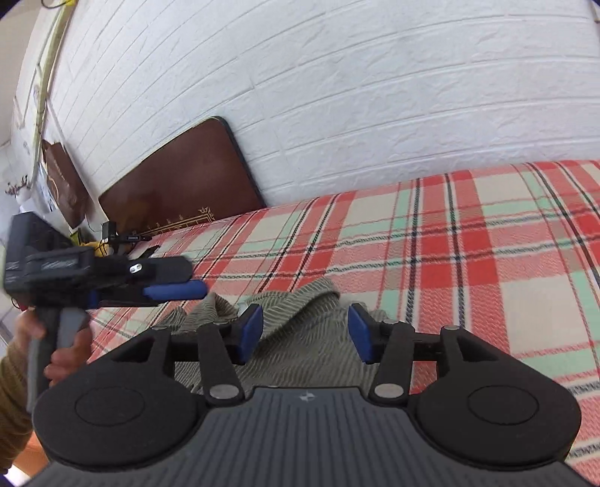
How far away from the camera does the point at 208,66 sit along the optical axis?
49.5 centimetres

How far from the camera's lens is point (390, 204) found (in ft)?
1.336

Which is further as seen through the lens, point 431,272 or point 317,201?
point 317,201

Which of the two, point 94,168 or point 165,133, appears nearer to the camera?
point 165,133

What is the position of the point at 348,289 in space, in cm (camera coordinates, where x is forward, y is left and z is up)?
(30.7, -4.6, -5.4)

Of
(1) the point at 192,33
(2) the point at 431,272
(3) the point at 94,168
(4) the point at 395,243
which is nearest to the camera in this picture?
(2) the point at 431,272

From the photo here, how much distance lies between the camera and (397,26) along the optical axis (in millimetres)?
340

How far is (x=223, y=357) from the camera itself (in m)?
0.070

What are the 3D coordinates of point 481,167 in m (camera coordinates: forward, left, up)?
(0.426, -0.316, 0.135)

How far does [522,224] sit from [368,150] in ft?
1.048

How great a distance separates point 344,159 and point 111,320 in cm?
61.5

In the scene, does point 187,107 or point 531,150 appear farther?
point 187,107

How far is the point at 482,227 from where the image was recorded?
0.934ft

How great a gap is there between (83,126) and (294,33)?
3.022ft

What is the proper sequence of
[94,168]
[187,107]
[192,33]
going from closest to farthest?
1. [192,33]
2. [187,107]
3. [94,168]

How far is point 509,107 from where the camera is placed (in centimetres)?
34.2

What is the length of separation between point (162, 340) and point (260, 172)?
579 millimetres

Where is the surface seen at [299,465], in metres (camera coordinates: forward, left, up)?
(0.036, 0.001, -0.037)

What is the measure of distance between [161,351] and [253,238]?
1.510 ft

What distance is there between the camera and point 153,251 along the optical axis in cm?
75.5

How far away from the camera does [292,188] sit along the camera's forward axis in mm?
615

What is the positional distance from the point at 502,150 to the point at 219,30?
594 millimetres

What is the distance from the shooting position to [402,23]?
33.3 cm
